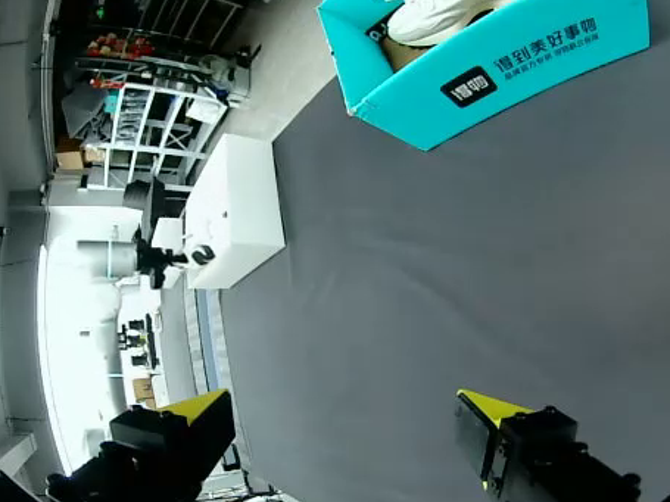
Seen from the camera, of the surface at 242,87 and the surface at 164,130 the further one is the surface at 164,130.
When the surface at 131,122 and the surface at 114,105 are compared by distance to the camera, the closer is the surface at 114,105.
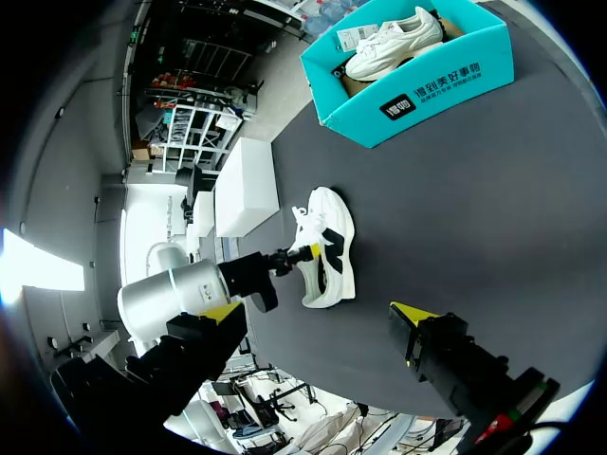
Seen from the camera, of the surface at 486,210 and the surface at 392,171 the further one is the surface at 392,171.
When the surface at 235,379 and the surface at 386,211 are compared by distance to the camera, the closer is the surface at 386,211.
